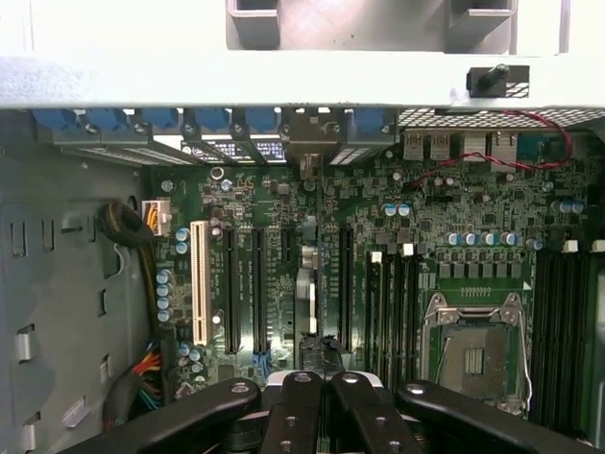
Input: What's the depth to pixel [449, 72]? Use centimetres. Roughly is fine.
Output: 12
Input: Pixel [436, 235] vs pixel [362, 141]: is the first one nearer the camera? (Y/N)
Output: N.
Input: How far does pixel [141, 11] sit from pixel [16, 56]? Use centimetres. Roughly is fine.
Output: 20
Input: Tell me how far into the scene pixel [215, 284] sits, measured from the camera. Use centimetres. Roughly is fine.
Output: 27
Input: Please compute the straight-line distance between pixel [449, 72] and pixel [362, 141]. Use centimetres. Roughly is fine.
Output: 5
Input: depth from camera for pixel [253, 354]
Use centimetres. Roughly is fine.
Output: 27
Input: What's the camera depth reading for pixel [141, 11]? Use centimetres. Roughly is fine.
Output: 28
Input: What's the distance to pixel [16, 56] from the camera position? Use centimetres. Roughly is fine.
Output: 11
